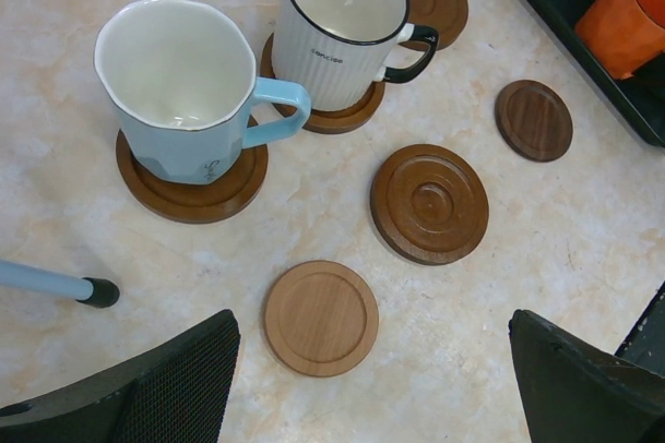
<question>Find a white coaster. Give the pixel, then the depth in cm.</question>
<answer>I can't spot any white coaster.</answer>
<question>Locate a ringed coaster and estimate the distance from the camera (cm).</question>
<answer>x=429, y=204, 41.6 centimetres</answer>
<question>Can you see the dark-rimmed mug? (Y/N)</question>
<answer>Y</answer>
<question>Where in the image do you see a brown coaster, and how far from the camera (in cm)?</question>
<answer>x=192, y=196, 35.1 centimetres</answer>
<question>Find a light blue mug. Give the pixel, then the depth in cm.</question>
<answer>x=181, y=88, 32.8 centimetres</answer>
